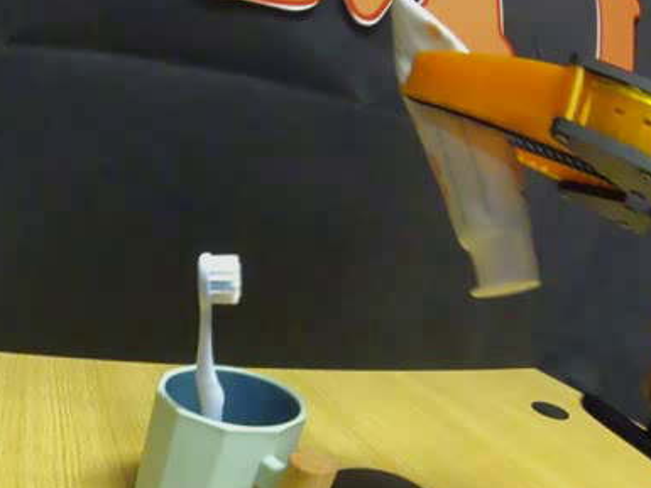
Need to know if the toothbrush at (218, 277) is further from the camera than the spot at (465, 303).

no

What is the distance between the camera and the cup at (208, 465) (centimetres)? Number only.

23.8

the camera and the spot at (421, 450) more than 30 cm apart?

yes

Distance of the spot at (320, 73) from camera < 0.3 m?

no

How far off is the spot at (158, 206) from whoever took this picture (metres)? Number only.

0.472

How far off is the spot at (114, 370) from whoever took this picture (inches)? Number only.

18.7

